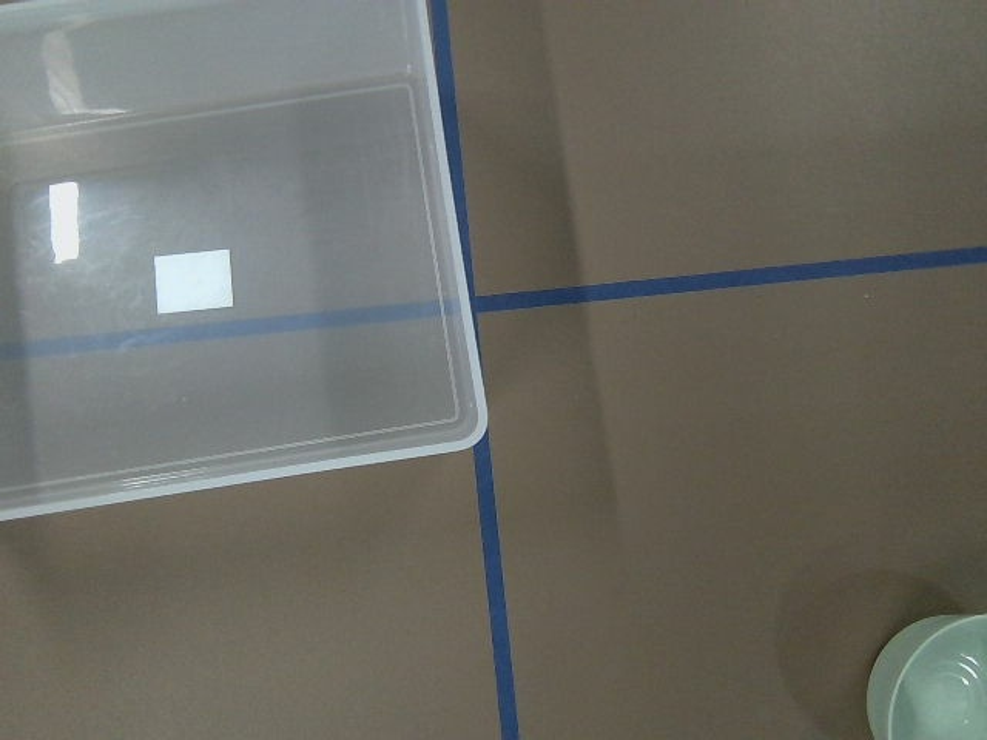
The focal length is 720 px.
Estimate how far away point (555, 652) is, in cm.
41.3
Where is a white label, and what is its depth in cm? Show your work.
Location: (193, 281)
Edge pixels: (156, 285), (230, 278)
Span in the image = √((230 − 156)² + (285 − 278)²) = 74 px
Physical span ≈ 4.5 cm
Distance = focal length × physical span ÷ span in the image = 720 × 4.5 ÷ 74 = 43.8 cm
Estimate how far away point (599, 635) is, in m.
0.414
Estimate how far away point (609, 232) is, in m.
0.437
